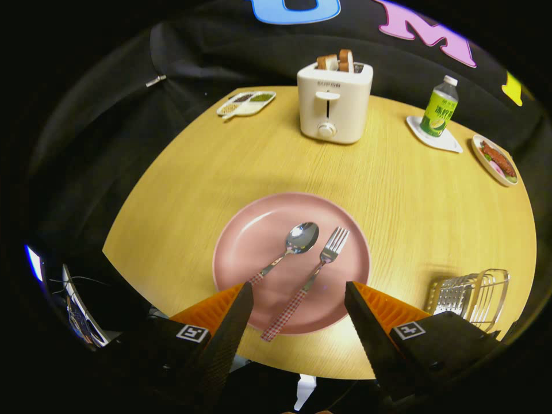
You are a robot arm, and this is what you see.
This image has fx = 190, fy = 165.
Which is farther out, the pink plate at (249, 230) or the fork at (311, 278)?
Looks like the pink plate.
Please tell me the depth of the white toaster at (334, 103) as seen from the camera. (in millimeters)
253 mm.
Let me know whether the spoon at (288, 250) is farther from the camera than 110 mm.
Yes.
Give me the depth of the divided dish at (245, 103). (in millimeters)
Depth: 486 mm.
